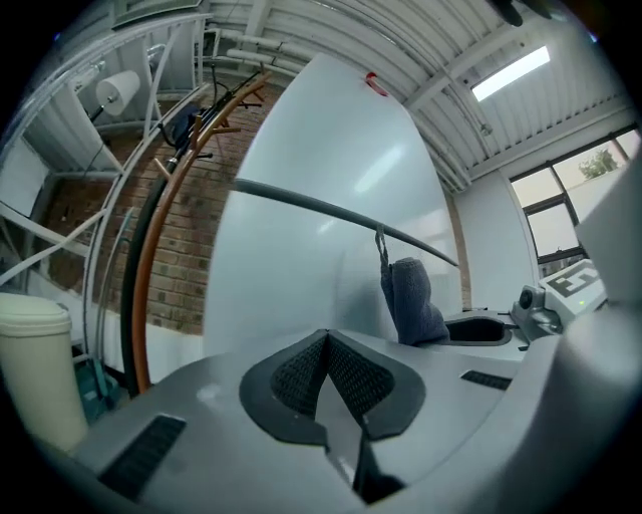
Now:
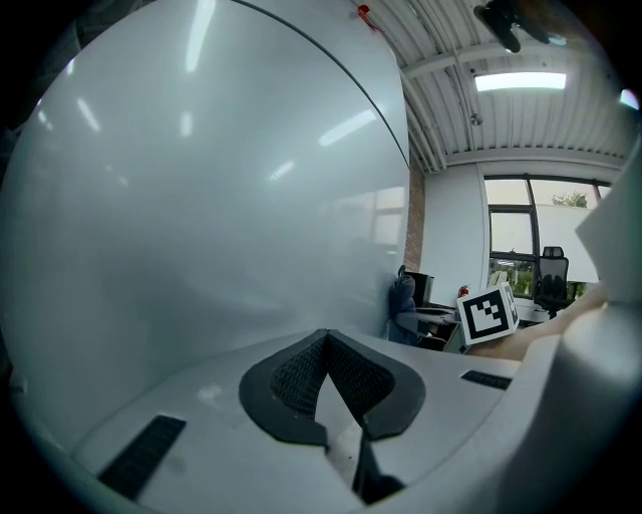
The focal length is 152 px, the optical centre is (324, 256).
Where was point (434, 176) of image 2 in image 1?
[463, 194]
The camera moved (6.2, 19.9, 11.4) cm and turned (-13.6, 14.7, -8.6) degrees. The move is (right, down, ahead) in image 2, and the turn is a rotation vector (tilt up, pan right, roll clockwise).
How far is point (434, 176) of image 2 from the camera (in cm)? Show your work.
Same point in image 1: (463, 194)
Lens distortion: too large to triangulate
Estimated depth ≈ 244.6 cm
